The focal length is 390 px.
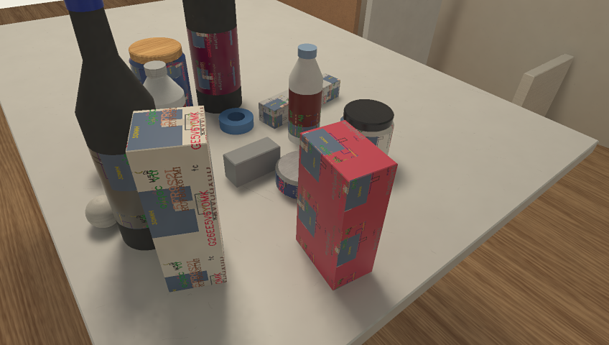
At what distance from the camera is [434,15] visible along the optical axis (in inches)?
88.67

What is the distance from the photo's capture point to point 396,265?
48.8 centimetres

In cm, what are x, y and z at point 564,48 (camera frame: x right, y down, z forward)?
(149.3, -71.0, 222.7)

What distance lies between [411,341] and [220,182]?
105.5cm

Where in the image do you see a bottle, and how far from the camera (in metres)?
[304, 93], 0.618 metres

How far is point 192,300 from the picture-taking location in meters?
0.439

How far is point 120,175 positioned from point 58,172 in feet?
0.867

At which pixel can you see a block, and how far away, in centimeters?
[251, 161], 57.8 centimeters

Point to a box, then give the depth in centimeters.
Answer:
(342,200), 37.0 centimeters

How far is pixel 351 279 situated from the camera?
46.2 cm

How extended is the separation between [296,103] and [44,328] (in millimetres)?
1280

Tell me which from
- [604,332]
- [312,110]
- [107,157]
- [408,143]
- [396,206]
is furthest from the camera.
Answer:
[604,332]

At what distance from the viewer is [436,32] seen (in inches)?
105.04

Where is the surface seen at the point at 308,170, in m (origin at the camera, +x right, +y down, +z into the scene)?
(0.004, -0.002, 0.416)

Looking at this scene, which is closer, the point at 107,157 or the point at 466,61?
the point at 107,157

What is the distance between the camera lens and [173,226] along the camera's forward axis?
15.07 inches

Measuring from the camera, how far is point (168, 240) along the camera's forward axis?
0.393m

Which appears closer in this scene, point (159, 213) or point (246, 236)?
point (159, 213)

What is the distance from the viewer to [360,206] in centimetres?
38.2

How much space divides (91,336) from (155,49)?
16.39 inches
